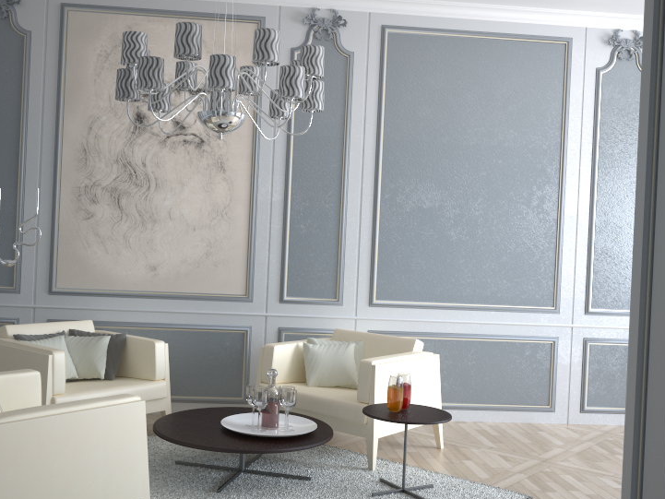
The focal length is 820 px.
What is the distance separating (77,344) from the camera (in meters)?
4.56

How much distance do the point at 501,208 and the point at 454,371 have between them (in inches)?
44.1

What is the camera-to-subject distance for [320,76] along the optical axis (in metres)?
3.82

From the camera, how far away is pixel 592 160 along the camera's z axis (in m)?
5.58

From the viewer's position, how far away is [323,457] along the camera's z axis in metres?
4.35

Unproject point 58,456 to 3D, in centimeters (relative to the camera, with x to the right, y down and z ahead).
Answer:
(-93, 70, 275)

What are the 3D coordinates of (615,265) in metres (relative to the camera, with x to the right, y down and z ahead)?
(1.90, 0.10, 5.63)

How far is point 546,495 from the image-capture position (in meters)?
3.98

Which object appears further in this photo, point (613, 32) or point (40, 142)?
point (613, 32)

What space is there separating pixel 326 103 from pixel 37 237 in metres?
2.04

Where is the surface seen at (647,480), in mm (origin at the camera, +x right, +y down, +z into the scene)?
(744, 547, 1994)

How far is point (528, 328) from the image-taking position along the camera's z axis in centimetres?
555

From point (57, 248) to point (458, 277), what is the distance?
8.56 feet

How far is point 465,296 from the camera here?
5.48 metres

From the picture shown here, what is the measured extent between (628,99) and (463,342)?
6.50ft

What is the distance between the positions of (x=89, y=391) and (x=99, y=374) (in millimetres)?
333

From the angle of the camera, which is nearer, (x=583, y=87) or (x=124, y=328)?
(x=124, y=328)

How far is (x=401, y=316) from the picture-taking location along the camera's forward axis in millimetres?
5420

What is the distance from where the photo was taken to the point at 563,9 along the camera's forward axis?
545 centimetres

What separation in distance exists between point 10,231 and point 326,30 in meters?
2.40
